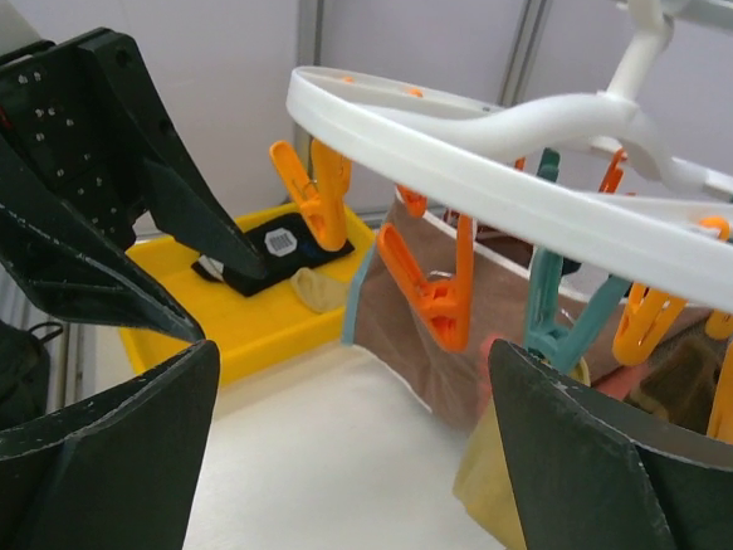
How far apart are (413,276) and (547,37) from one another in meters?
0.731

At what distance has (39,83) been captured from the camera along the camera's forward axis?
19.7cm

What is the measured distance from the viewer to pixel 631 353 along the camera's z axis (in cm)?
22.8

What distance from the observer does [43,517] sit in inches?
2.55

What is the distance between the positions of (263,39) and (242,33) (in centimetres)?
2.9

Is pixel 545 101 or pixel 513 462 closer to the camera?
pixel 513 462

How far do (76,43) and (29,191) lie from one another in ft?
0.224

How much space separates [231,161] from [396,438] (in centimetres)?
48.0

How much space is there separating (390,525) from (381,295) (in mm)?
236

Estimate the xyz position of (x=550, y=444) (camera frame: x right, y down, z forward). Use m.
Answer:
(0.039, 0.036, 0.103)

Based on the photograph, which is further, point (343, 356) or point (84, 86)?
point (343, 356)

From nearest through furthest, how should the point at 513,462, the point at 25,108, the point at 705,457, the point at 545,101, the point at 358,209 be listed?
the point at 705,457
the point at 513,462
the point at 25,108
the point at 545,101
the point at 358,209

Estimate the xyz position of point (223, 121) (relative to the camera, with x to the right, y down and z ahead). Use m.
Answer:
(-0.208, -0.222, 0.717)

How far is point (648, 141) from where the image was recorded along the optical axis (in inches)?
10.73

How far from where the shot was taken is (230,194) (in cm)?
79.9

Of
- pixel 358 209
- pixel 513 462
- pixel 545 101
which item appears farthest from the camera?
pixel 358 209

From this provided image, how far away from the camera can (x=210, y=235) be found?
241 mm

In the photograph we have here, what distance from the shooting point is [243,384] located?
0.593m

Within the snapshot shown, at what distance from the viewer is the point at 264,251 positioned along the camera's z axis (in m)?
0.730

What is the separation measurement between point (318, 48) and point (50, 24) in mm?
315

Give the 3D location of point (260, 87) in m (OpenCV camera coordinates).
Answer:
(-0.150, -0.266, 0.705)

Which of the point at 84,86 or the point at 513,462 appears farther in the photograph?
the point at 84,86

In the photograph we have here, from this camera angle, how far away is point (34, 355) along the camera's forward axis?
477 mm
